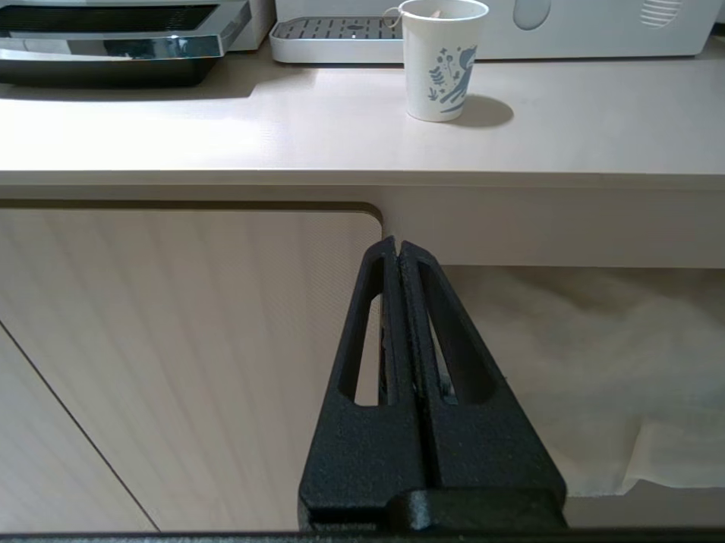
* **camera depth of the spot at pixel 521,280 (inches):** 27.9
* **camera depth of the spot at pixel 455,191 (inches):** 15.9
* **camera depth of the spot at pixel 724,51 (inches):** 23.1
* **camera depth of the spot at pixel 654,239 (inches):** 17.0
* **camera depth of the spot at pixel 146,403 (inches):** 24.0
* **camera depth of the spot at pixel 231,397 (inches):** 23.4
